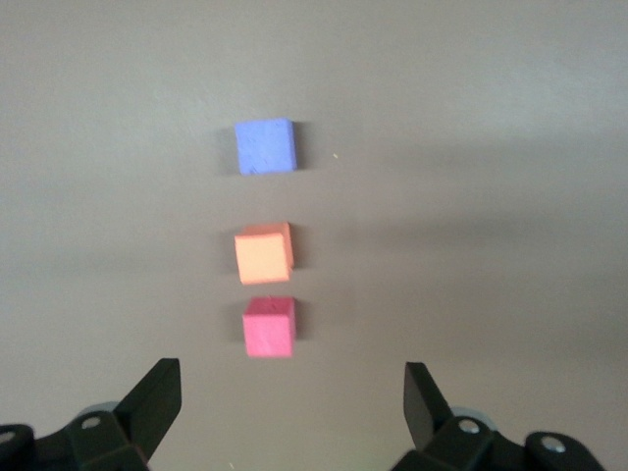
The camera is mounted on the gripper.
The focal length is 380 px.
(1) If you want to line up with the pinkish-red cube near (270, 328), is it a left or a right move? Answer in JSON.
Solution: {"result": "left"}
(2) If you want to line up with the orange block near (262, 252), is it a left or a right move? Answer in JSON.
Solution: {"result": "left"}
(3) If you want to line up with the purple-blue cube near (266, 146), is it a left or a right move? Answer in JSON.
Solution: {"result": "left"}
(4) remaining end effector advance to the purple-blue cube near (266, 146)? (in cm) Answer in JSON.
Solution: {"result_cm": 28.6}
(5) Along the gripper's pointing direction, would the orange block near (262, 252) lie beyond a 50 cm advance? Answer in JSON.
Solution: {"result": false}
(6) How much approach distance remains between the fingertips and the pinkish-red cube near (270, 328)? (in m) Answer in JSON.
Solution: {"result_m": 0.325}
